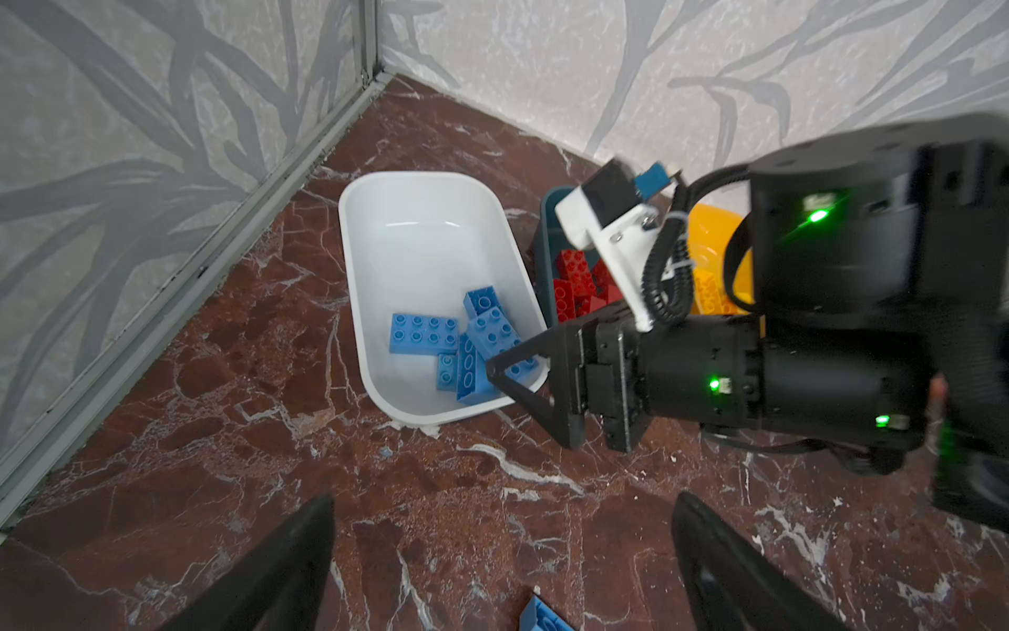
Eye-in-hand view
How much distance lies between the blue brick at x=422, y=334 and the white tub at x=429, y=242, point to point? Tell me briefly. Approximately 4.9 inches.
So how long's the blue brick at x=422, y=334? Tell me briefly. Maybe 2.5 inches.
which one is more distant the white tub or the blue brick at x=422, y=334
Tell me briefly. Probably the white tub.
